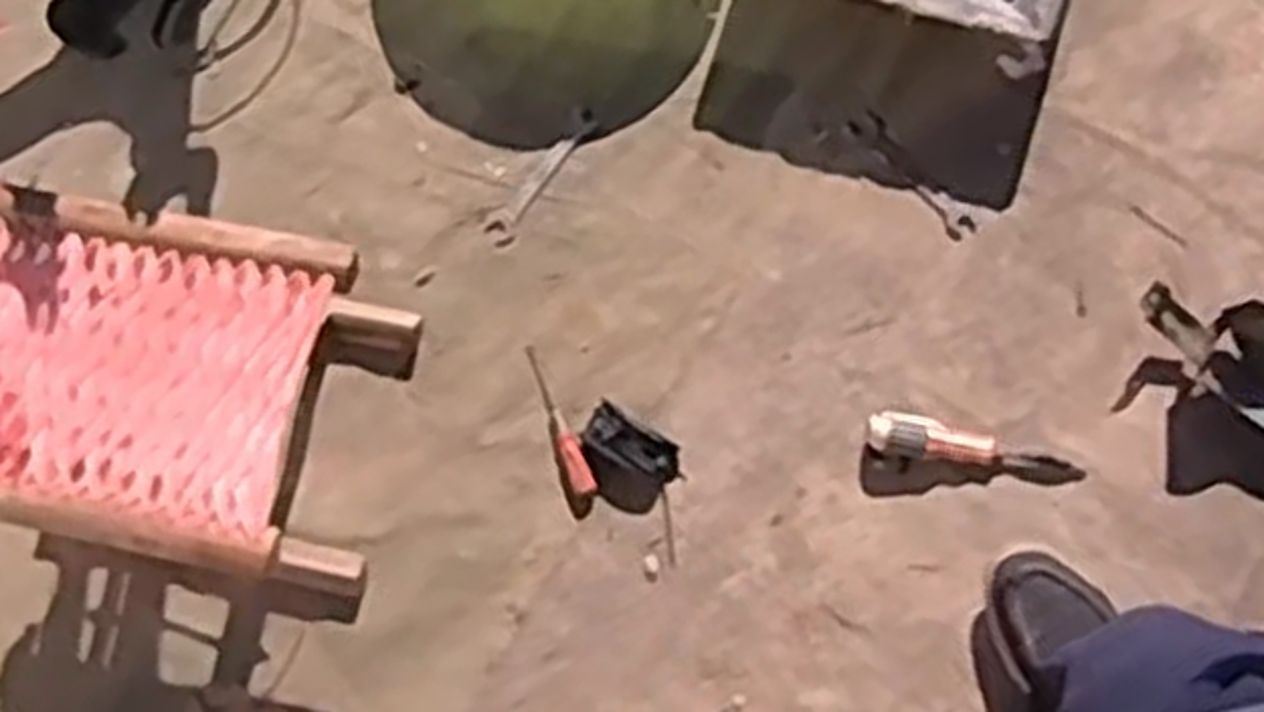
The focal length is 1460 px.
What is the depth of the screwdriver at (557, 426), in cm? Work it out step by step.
Edges: (533, 348), (582, 510)
Actual size parallel to the image plane ≈ 16.0 cm
Size in pixels = √((582 − 533)² + (510 − 348)²) = 169 px
Distance = focal length × actual size / size in pixels = 1460 × 16.0 / 169 = 138.2 cm
